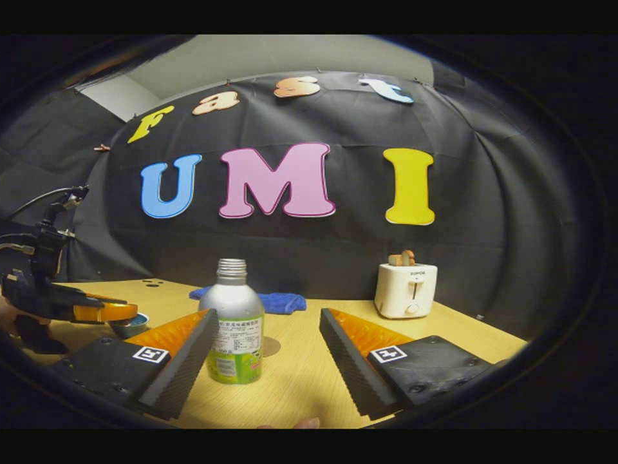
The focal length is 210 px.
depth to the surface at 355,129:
57.5 cm.
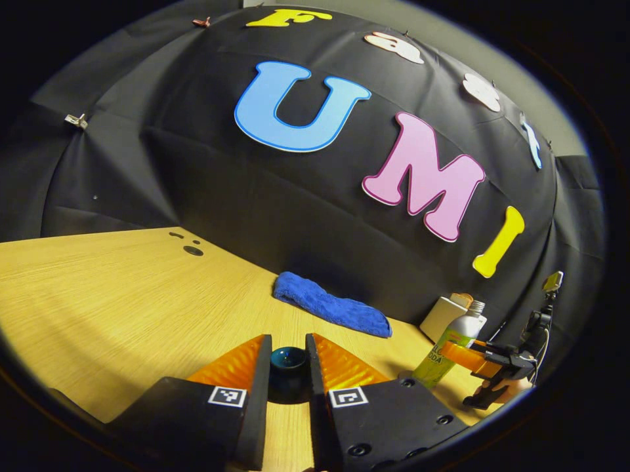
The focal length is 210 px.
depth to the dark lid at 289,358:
11.0 cm.
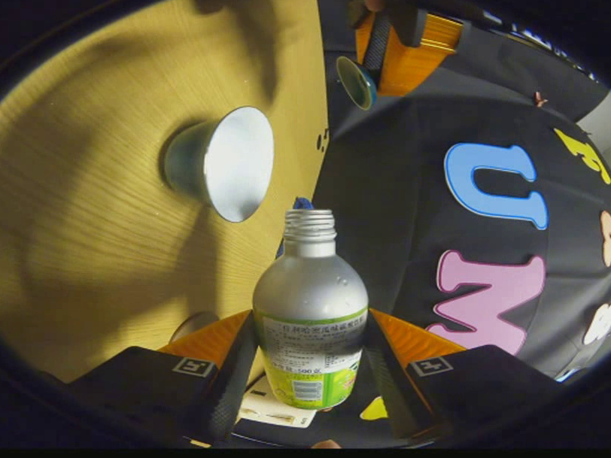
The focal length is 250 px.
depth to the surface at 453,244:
42.9 cm.
